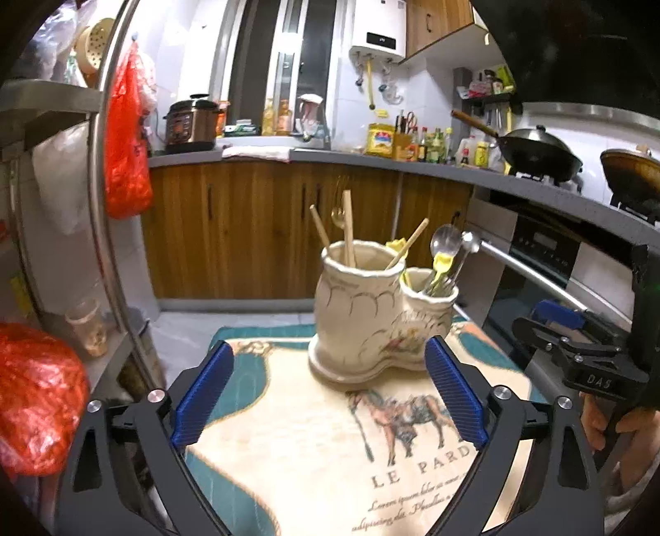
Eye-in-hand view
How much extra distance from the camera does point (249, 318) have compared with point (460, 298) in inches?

Approx. 19.3 inches

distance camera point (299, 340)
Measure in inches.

Approx. 13.8 inches

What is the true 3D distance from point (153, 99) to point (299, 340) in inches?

Approx. 38.1 inches

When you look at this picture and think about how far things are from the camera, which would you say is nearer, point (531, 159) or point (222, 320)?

Point (531, 159)

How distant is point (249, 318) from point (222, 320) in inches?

Approx. 5.5 inches

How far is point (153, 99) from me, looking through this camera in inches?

Approx. 23.2 inches

